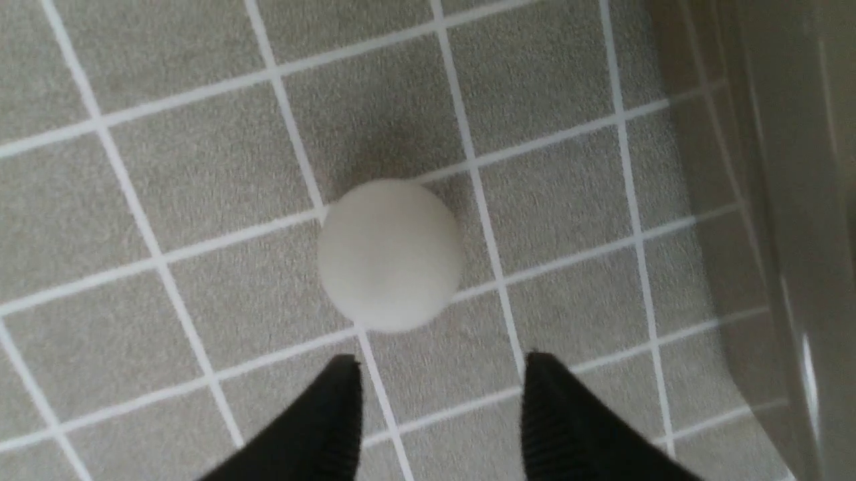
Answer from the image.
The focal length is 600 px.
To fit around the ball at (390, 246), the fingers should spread 4 cm.
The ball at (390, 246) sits 15 cm from the camera.
